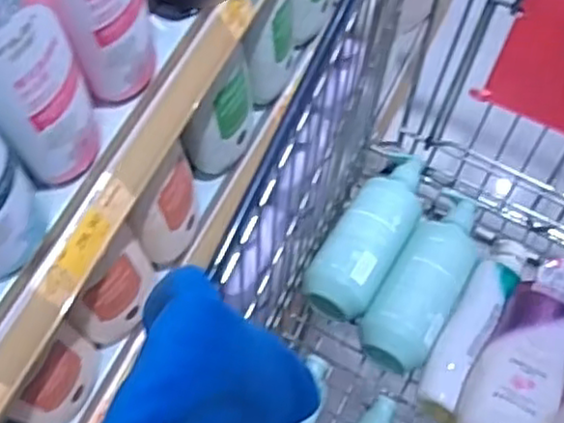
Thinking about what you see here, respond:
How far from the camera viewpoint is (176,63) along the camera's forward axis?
0.592 metres

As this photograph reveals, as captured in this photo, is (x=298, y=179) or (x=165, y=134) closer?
(x=165, y=134)

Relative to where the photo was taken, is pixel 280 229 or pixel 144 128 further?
pixel 280 229

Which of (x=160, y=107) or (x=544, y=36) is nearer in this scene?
(x=160, y=107)

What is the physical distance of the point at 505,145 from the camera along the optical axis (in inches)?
32.79

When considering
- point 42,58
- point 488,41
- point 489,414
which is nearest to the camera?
point 42,58

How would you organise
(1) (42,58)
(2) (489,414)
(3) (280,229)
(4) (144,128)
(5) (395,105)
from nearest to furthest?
1. (1) (42,58)
2. (4) (144,128)
3. (2) (489,414)
4. (5) (395,105)
5. (3) (280,229)

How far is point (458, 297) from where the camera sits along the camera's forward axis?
782 millimetres

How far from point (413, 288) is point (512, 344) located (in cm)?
11.5

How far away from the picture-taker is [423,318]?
0.745 metres

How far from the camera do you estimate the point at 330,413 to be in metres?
0.773

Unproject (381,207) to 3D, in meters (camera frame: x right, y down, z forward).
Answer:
(0.117, -0.005, 0.816)

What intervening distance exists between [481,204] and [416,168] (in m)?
0.095

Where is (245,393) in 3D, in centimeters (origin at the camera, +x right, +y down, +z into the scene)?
(-2.5, 12.5, 47.7)

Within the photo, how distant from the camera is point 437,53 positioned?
80.4 cm

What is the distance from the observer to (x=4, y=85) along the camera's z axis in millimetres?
417

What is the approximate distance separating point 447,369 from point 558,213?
25.7 centimetres

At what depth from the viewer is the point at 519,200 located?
0.865 metres

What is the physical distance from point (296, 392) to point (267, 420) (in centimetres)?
3.2

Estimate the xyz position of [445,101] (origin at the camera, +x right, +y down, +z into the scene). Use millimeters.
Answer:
(196, -132, 839)

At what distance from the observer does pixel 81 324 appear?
68.4 centimetres

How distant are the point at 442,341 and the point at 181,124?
0.367m

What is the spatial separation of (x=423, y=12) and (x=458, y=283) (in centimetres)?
30.7
